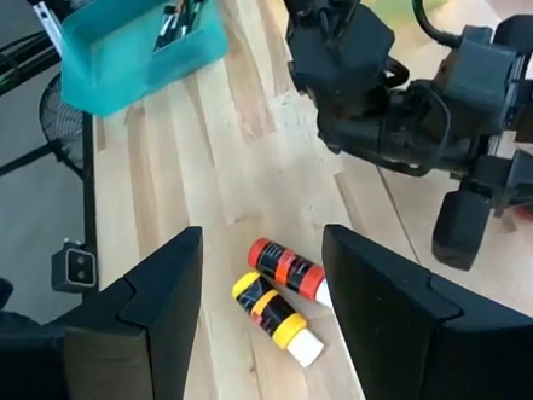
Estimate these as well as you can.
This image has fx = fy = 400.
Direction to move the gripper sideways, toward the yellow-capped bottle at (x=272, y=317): right.
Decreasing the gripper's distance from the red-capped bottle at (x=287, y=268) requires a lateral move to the right.
